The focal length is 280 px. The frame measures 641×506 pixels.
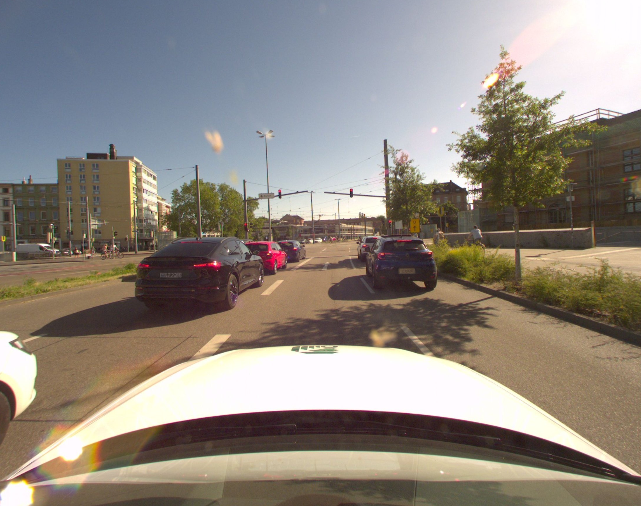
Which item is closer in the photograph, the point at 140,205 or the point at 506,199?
the point at 506,199

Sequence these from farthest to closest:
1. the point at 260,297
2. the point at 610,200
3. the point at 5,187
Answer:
the point at 5,187 → the point at 610,200 → the point at 260,297

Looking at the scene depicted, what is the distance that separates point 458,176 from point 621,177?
35.3 metres

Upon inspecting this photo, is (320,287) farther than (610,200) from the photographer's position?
No

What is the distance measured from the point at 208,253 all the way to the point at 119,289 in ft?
16.9

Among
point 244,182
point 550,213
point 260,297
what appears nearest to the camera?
point 260,297

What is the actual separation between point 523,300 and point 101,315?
9015mm

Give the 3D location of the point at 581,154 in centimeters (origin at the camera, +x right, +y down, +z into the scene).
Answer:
(2987, -1118, 3307)

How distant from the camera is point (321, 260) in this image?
19549mm

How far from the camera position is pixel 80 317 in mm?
5623

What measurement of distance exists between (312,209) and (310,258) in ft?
181

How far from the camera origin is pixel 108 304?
6.64 meters

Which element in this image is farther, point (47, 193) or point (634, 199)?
point (47, 193)

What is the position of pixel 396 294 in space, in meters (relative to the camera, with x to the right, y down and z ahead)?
(2.01, 1.07, 7.72)

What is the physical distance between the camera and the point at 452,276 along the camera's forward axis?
1008 centimetres

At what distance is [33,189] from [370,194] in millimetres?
81972

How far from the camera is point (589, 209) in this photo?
108ft

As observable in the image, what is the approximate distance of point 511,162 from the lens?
7.72 m

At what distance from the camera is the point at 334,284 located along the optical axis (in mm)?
9321

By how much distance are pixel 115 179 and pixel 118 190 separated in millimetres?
2726

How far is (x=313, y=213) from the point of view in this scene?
75430mm

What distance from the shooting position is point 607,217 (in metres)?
32.1

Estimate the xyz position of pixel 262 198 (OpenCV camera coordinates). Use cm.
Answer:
(-564, -519, 2690)
